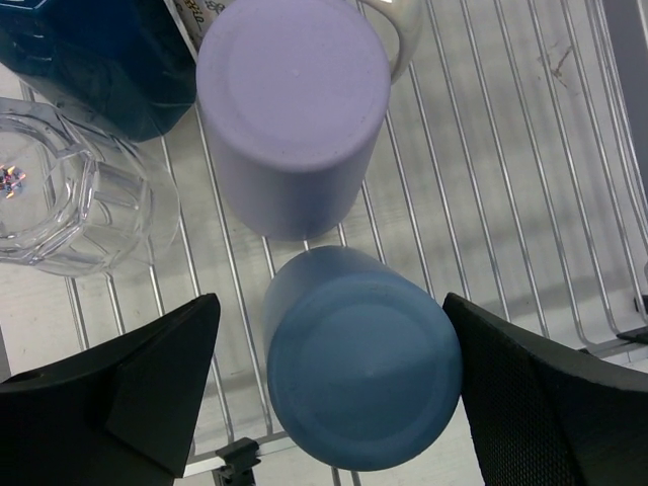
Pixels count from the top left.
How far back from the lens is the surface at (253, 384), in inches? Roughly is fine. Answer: 11 inches, roughly.
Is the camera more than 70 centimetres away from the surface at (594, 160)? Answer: No.
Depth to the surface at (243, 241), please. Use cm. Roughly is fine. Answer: Somewhere near 29 centimetres.
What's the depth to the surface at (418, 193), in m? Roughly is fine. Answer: The depth is 0.30 metres.
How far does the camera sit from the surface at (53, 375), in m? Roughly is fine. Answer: That's 0.07 metres.
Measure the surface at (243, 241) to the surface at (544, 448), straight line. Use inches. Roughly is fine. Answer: It's about 9 inches.
